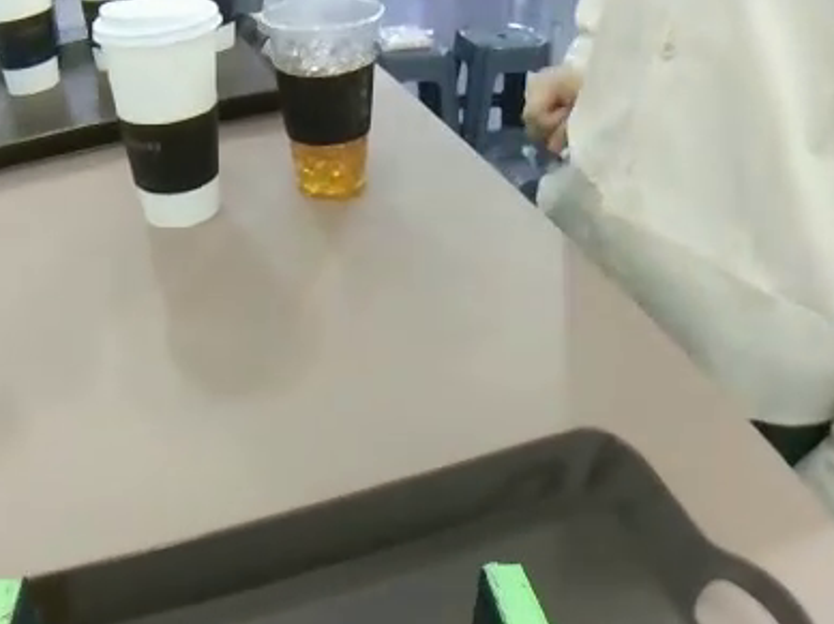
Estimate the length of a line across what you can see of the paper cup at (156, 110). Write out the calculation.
True span ≈ 7.3 cm
Opposite edges: (116, 110), (217, 110)
Span in pixels = 217 - 116 = 101 px
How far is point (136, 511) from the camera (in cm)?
38.0
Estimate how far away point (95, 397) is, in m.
0.44
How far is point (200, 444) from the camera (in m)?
0.41
